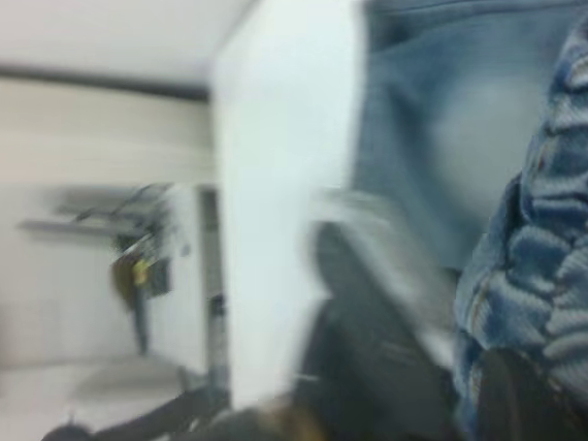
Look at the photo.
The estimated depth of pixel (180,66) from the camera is 0.983 m.
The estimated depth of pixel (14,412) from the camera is 2.837 m.
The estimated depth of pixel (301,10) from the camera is 0.627 m.
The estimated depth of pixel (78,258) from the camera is 2.864 m.
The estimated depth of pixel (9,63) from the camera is 0.948 m.
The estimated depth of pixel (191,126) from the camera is 1.019 m.
